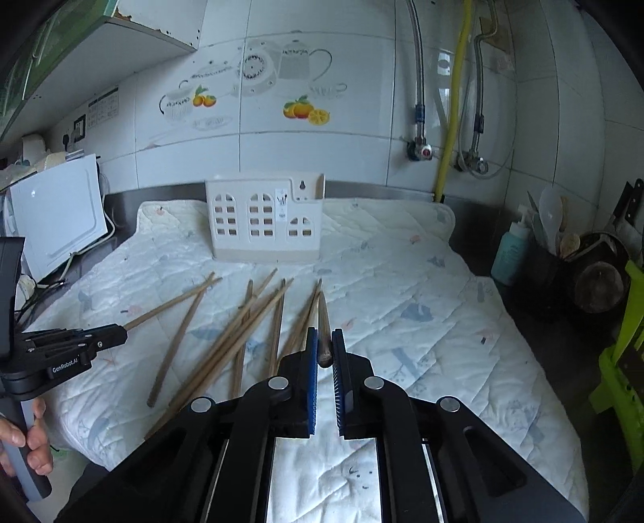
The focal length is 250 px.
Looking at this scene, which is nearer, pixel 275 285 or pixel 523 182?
pixel 275 285

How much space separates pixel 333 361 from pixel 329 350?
0.038ft

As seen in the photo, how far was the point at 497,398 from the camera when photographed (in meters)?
0.180

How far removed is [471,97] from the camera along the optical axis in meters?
0.358

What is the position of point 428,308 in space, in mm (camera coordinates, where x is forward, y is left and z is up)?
(313, -146, -47)

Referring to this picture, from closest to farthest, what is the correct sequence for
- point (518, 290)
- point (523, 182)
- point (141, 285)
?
point (141, 285) → point (518, 290) → point (523, 182)

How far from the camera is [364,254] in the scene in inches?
17.95

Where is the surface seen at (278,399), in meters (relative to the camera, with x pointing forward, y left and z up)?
(0.072, 0.014, -0.041)

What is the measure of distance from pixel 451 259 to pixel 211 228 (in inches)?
18.18

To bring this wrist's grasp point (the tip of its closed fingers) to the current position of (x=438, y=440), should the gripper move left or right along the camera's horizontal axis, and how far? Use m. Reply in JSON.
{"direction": "right", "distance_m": 0.033}

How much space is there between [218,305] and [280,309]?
8.5 centimetres

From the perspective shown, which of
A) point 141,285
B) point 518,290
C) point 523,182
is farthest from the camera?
point 523,182

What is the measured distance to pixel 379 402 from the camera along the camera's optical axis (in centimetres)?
7.1

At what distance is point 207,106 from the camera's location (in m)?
0.433

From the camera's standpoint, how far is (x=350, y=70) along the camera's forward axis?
1.273 ft

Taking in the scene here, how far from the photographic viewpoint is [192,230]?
526 mm

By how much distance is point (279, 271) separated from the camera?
0.385m

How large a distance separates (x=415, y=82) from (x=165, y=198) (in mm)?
657

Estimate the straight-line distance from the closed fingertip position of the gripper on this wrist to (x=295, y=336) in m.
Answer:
0.142

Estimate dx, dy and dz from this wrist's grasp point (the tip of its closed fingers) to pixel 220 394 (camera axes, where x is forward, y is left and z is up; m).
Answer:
(0.062, 0.092, -0.072)

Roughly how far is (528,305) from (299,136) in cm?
56.3

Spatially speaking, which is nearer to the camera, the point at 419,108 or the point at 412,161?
the point at 419,108

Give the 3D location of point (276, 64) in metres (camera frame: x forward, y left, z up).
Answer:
(0.385, 0.096, 0.450)

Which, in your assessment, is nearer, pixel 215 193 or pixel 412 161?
pixel 215 193

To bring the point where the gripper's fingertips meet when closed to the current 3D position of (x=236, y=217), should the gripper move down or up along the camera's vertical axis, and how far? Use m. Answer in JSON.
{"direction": "up", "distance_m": 0.127}

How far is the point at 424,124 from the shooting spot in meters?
0.406

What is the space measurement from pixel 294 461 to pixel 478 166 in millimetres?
552
